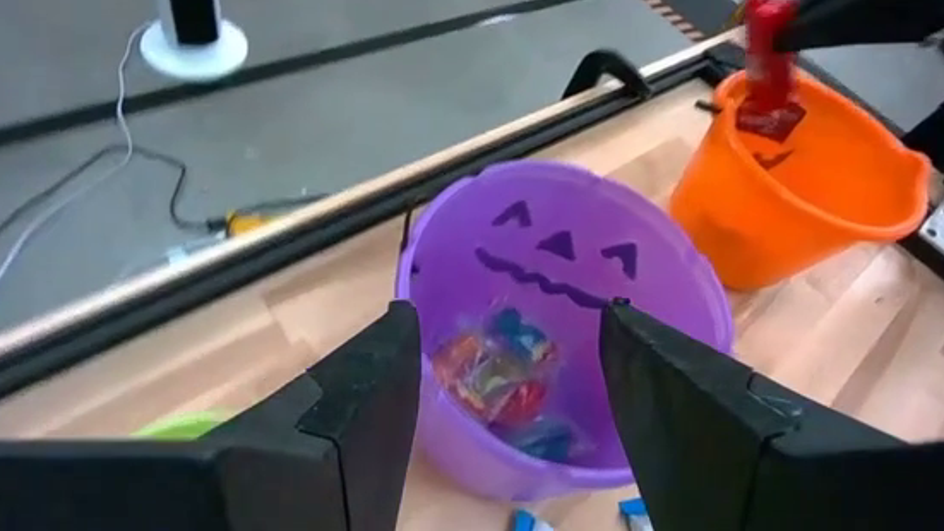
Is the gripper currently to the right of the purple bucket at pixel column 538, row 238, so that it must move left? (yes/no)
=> No.
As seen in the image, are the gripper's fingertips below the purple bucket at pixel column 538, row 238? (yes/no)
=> Yes.
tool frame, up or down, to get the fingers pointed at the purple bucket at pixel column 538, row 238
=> down
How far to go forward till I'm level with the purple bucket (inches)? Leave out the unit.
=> 10
